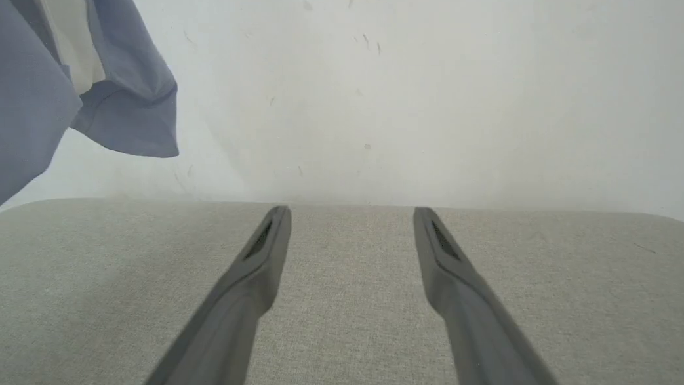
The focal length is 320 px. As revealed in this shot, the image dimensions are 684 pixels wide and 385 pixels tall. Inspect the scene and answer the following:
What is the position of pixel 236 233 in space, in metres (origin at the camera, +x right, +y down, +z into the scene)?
(-0.128, 0.050, 0.402)

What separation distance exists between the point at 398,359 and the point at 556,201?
1.402 feet

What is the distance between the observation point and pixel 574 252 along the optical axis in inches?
12.97

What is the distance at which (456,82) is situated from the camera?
17.71 inches

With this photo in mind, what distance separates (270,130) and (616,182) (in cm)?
56.0

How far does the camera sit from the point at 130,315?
0.949 feet

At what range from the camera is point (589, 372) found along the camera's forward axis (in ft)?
0.703

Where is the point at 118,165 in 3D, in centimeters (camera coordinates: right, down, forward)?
(-46.3, -5.6, 67.5)

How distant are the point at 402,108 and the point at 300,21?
196mm

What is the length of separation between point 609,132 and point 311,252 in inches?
17.86

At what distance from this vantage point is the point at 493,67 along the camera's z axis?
1.407 feet

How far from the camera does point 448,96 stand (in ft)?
1.515

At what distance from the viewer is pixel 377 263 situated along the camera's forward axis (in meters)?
0.327

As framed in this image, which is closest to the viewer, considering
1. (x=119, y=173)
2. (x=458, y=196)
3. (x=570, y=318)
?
(x=570, y=318)

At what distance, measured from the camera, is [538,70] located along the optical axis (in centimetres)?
41.8

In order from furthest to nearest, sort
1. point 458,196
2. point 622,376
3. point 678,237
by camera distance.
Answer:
1. point 458,196
2. point 678,237
3. point 622,376

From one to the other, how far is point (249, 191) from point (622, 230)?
0.579 m

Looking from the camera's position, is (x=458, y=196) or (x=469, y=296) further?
(x=458, y=196)

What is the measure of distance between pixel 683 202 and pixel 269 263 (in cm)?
67.1

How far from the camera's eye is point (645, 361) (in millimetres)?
218

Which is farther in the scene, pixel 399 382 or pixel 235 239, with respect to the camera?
pixel 235 239

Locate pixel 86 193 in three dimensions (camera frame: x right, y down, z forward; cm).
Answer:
(-57.9, 0.2, 74.0)
